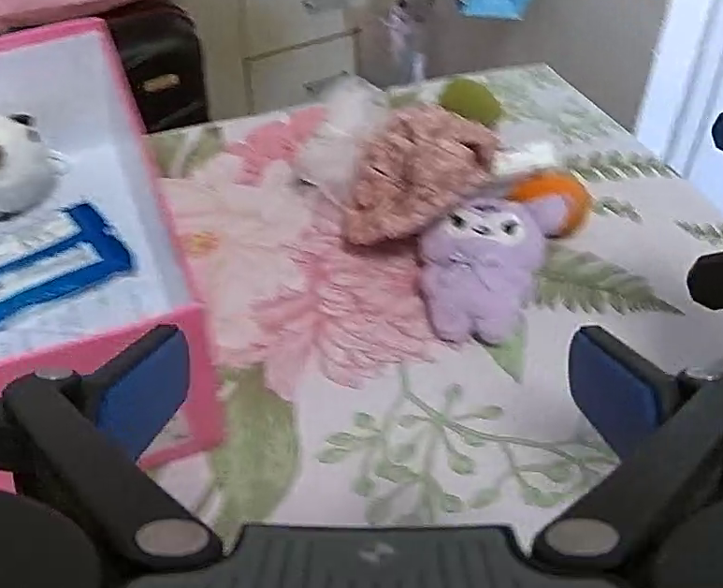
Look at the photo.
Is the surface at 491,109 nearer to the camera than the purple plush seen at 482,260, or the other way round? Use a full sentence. Depth-wise, of the purple plush seen at 482,260 and the surface at 491,109, the nearer is the purple plush seen at 482,260.
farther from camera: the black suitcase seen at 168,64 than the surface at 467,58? Nope
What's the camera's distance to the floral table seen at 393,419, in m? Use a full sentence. The z-distance from the camera to the floral table seen at 393,419 is 0.299 m.
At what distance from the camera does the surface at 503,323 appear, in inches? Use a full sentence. From where the picture was taken, the surface at 503,323 is about 12.9 in away.
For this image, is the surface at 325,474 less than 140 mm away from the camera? Nope
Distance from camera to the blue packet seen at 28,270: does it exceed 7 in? Yep
